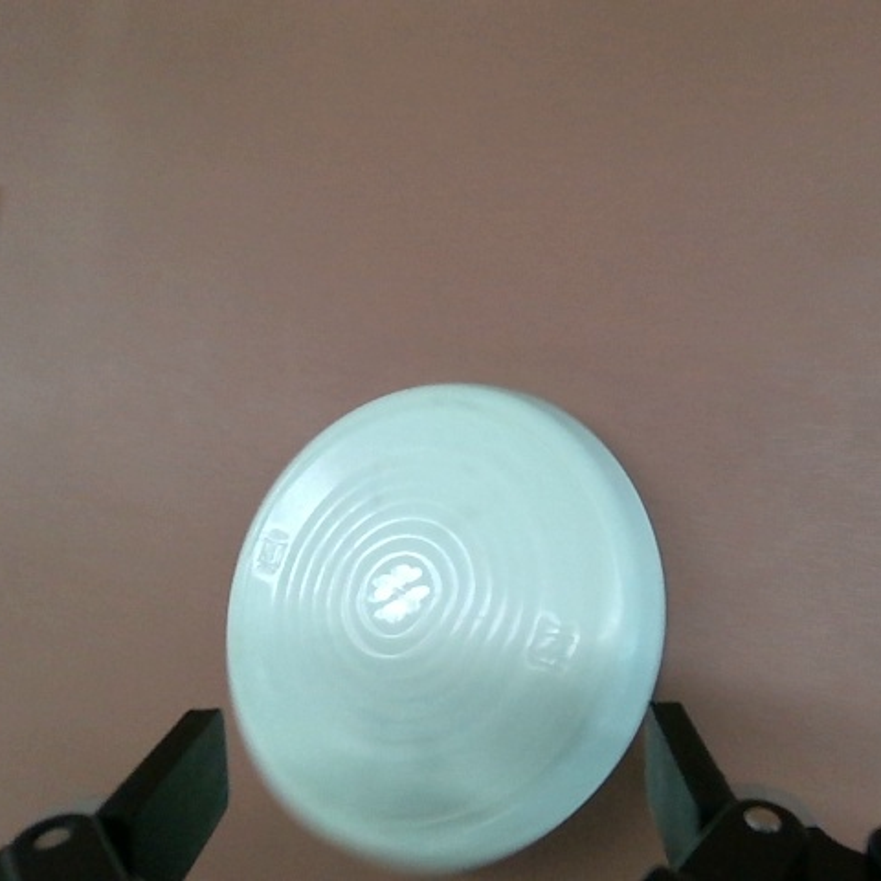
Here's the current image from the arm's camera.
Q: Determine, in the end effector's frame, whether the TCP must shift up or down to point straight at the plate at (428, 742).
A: Down.
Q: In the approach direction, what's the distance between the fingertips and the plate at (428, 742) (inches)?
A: Roughly 3.1 inches.
